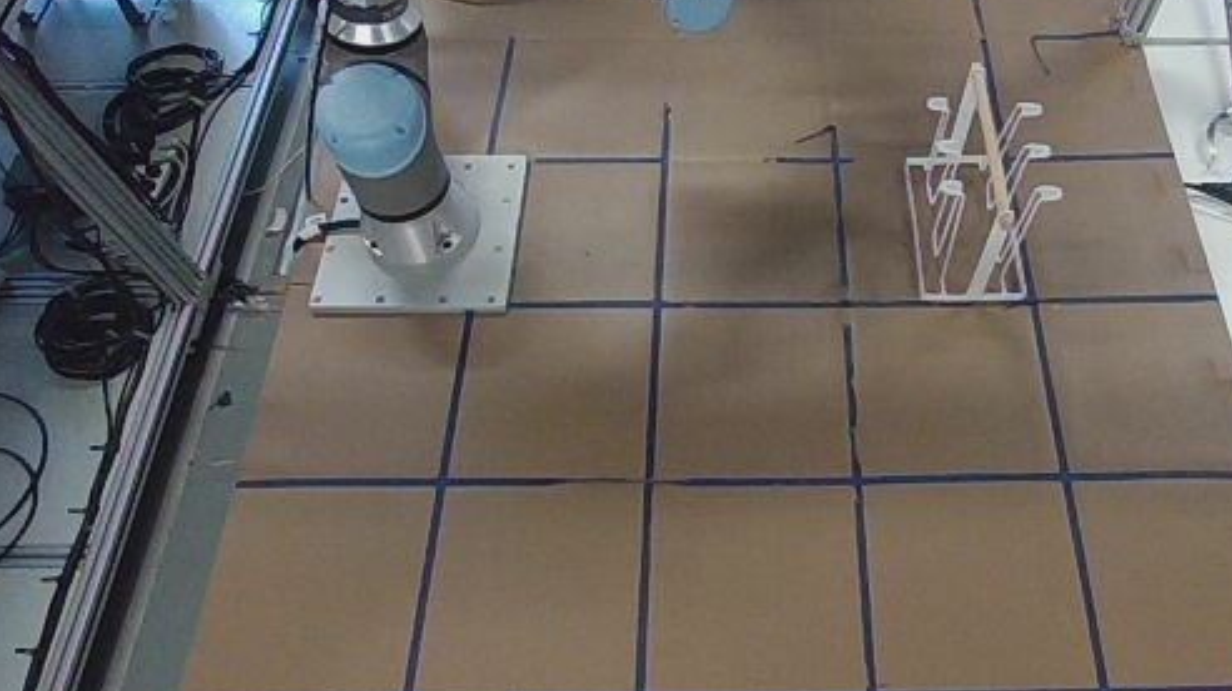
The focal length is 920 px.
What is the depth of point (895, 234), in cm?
123.7
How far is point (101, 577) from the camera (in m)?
1.699
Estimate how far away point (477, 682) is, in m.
0.959
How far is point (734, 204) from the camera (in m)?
1.264
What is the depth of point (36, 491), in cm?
176.9
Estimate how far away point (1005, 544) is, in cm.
102.6
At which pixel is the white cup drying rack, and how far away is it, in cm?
(972, 224), 123.6 cm
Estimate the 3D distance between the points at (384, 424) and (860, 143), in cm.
73.6
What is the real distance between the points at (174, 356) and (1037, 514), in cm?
176.8
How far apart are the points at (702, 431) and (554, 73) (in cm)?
63.7
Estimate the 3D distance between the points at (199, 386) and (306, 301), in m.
1.085
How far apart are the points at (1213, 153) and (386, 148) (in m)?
1.171
